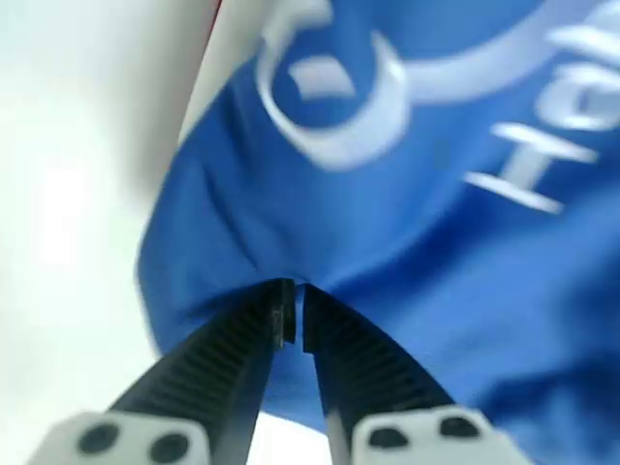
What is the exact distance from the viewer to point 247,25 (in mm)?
144

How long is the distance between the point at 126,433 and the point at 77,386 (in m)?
0.159

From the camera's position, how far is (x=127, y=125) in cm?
16.9

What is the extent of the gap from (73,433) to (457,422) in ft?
0.213

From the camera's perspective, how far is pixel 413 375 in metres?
0.093

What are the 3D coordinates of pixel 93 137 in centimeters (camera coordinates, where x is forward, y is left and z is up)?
(17.0, 8.8, 3.7)

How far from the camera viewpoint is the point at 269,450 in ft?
0.734

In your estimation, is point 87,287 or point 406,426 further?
point 87,287

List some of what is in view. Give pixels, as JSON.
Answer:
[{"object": "blue shirt", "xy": [416, 193]}]

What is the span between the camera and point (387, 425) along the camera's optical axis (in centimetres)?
7.6

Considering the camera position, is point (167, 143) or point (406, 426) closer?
point (406, 426)

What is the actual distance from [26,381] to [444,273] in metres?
0.193

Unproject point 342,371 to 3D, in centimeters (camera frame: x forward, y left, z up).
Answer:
(9.7, -0.5, -3.1)

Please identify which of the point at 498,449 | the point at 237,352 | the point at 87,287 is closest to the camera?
the point at 498,449

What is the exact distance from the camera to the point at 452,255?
160mm

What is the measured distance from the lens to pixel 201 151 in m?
0.136

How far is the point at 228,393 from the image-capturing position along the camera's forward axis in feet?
0.289
